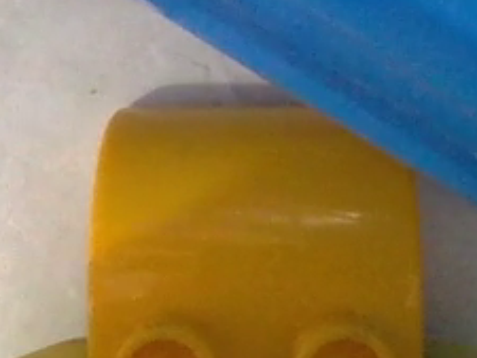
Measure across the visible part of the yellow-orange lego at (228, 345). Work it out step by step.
Physical size ≈ 3.0 cm
Endpoints: (90, 345), (422, 345)
Size in pixels = 422 − 90 = 332 px
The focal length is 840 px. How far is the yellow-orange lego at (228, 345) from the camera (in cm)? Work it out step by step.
Distance from the camera = focal length × physical size ÷ size in pixels = 840 × 3.0 ÷ 332 = 7.6 cm
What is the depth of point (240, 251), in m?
0.07
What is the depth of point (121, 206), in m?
0.08
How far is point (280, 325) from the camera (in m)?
0.07
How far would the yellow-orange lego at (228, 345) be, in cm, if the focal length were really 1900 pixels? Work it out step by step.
Distance from the camera = focal length × physical size ÷ size in pixels = 1900 × 3.0 ÷ 332 = 17.2 cm
